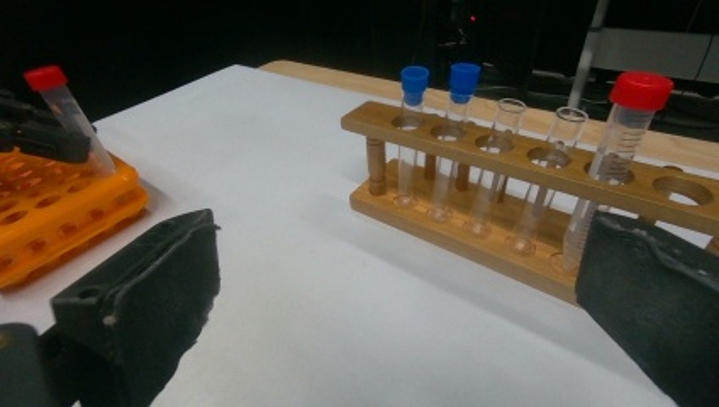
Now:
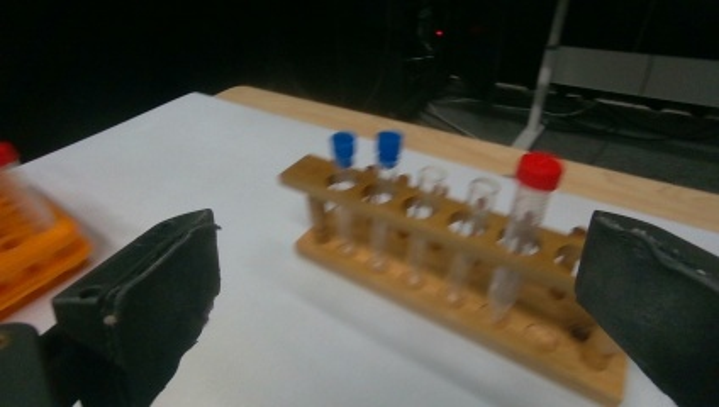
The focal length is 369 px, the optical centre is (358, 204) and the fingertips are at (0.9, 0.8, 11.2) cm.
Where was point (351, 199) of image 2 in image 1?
[421, 136]
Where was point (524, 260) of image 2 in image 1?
[618, 189]
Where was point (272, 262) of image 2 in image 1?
[324, 214]
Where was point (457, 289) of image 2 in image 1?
[525, 238]
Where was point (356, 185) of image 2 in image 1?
[423, 126]
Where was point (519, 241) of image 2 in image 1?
[610, 172]
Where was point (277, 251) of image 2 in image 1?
[329, 205]
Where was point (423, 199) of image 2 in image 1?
[496, 137]
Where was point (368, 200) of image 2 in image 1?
[438, 139]
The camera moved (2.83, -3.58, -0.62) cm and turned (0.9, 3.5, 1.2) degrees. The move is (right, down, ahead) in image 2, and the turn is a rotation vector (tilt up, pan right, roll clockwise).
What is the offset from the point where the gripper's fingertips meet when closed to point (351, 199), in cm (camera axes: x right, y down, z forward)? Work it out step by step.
In image 1: (421, 136)
Lens distortion: small
Without the rotation = (421, 136) rotated by (-0.9, -3.5, -1.2) degrees = (397, 141)
Shift in y = 141 - 199 = -58 px
Pixels from centre = 141 - 204 = -63 px
Depth = (focal length * move down - pixels from centre * move ahead) / shift = (369 * (-3.58) - (-63) * (-0.62)) / (-58) = (-1321.02 - 39.06) / (-58) = -1360.08 / (-58) = 23.4 cm
Right of the camera = (x - centre x) * depth / focal length = (351 - 358) * 23.4 / 369 = -0.4 cm
Down from the camera = (y - centre y) * depth / focal length = (199 - 204) * 23.4 / 369 = -0.3 cm
Offset = (right, down, depth) - fingertips = (-0.4, -0.3, 23.4) - (0.9, 0.8, 11.2) = (-1.3, -1.1, 12.2) cm
Would the fingertips close on that exact spot? no
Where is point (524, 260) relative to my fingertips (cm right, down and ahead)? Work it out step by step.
In image 1: (618, 189)
Lens distortion: small
Without the rotation = (618, 189) rotated by (-0.9, -3.5, -1.2) degrees = (585, 190)
Shift in y = 190 - 260 = -70 px
Pixels from centre = 190 - 204 = -14 px
Depth = (focal length * move down - pixels from centre * move ahead) / shift = (369 * (-3.58) - (-14) * (-0.62)) / (-70) = (-1321.02 - 8.68) / (-70) = -1329.7 / (-70) = 19.0 cm
Right of the camera = (x - centre x) * depth / focal length = (524 - 358) * 19.0 / 369 = 8.5 cm
Down from the camera = (y - centre y) * depth / focal length = (260 - 204) * 19.0 / 369 = 2.9 cm
Offset = (right, down, depth) - fingertips = (8.5, 2.9, 19.0) - (0.9, 0.8, 11.2) = (7.6, 2.1, 7.8) cm
Would the fingertips close on that exact spot? no
